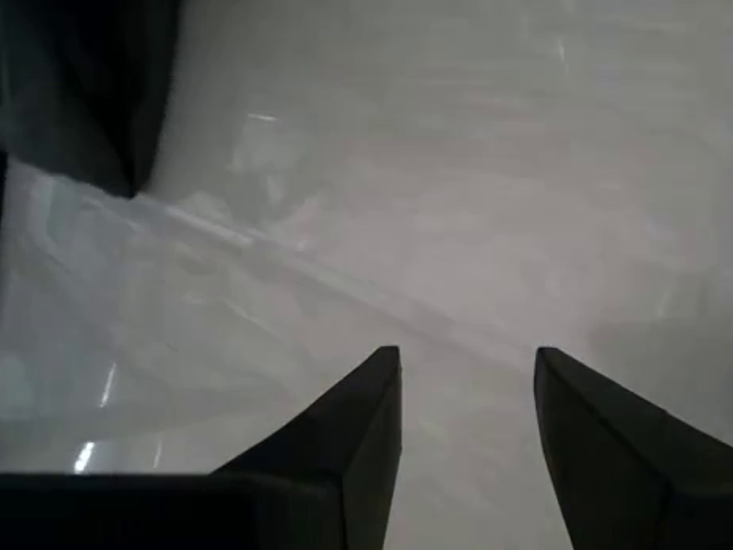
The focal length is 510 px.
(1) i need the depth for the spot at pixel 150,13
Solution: 30.7cm
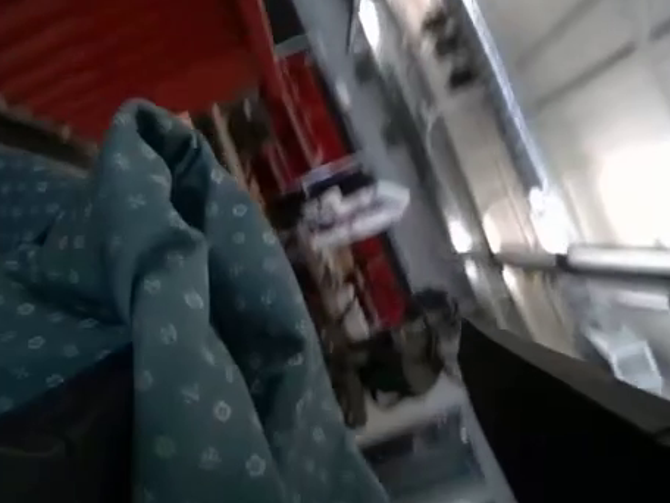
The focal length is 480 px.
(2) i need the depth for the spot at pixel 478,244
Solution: 428.2cm
